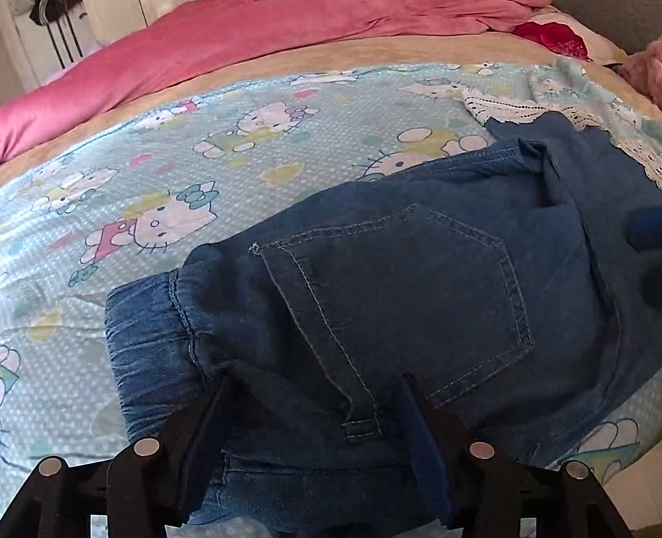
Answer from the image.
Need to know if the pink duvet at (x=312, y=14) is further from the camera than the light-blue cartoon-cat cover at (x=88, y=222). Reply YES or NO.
YES.
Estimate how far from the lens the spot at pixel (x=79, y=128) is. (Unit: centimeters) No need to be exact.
The camera is 52 centimeters from the spot at pixel (x=79, y=128).
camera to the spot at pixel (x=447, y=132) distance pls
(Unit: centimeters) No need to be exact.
Close to 30 centimeters.
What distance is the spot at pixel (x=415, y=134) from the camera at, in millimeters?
It's 294 millimeters away.
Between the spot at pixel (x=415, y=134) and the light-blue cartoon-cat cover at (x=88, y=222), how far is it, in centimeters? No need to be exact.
It's about 31 centimeters.
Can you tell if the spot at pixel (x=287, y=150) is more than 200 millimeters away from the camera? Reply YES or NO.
YES.
